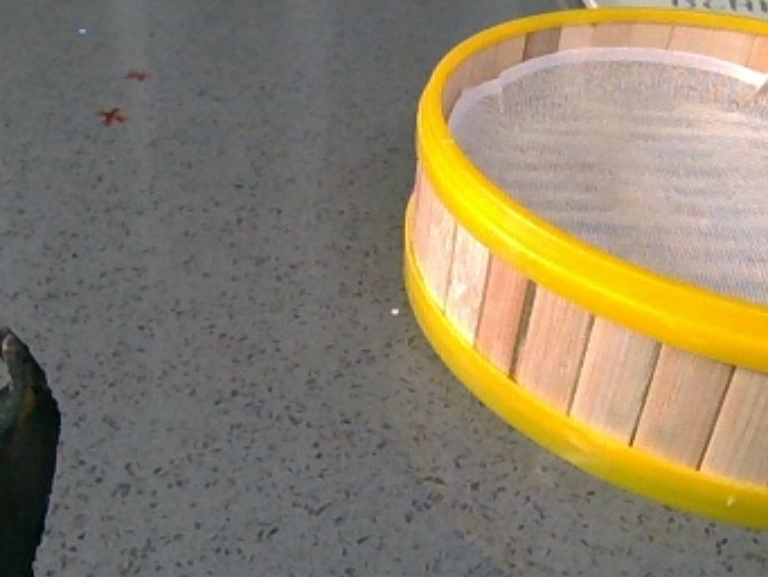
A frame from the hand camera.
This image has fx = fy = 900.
> How big is the sideways gap from the hand to the basket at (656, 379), and which way? [cm]
7.1 to the right
> Please tell me the depth of the basket as seen from the camera. [cm] Digits only.
22.8
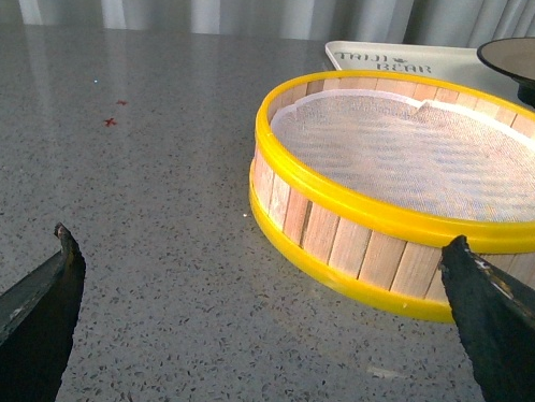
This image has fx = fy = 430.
> How big is the sideways gap from the hand to the basket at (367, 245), and which way? [cm]
7.0 to the right
> Please tell me the depth of the basket as seen from the camera. [cm] Digits only.
22.8
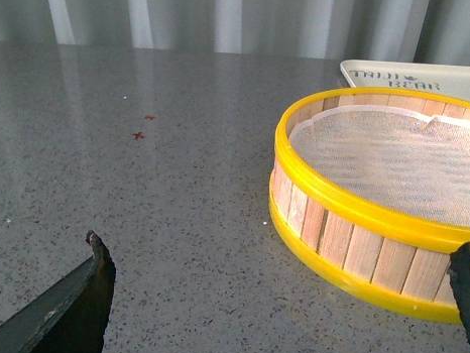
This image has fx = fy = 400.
> How big is the sideways gap from the hand to the basket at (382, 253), and which way? [cm]
7.1 to the right
> Please tell me the depth of the basket as seen from the camera. [cm] Digits only.
22.8
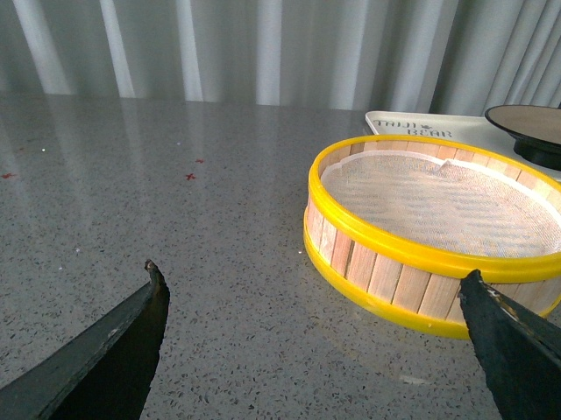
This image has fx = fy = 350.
> How big is the sideways gap from the hand to the basket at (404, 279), and which way? [cm]
7.3 to the right
> Please tell me the depth of the basket as seen from the camera. [cm] Digits only.
22.9
